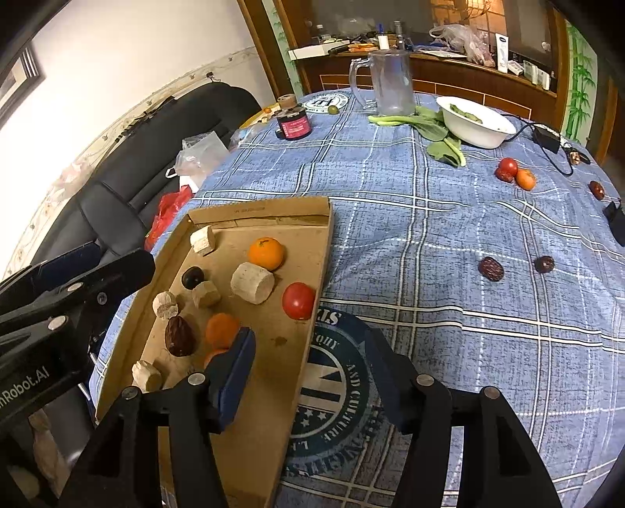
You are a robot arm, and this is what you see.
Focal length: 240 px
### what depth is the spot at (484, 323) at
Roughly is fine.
17 centimetres

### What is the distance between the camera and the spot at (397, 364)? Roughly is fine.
9 centimetres

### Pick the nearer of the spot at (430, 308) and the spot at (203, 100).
the spot at (430, 308)

